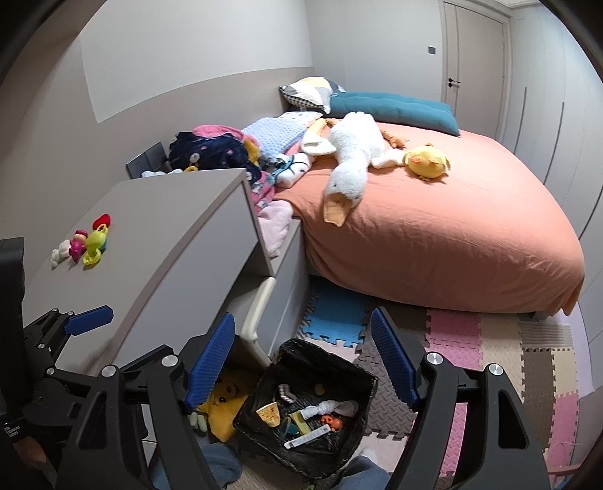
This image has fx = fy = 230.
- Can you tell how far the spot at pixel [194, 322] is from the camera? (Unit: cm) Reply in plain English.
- I'd say 33.7 centimetres.
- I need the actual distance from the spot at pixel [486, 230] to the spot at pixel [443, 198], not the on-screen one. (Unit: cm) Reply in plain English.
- Estimated: 21.9 centimetres.
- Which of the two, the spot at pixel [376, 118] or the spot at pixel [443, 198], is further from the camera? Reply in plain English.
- That's the spot at pixel [376, 118].
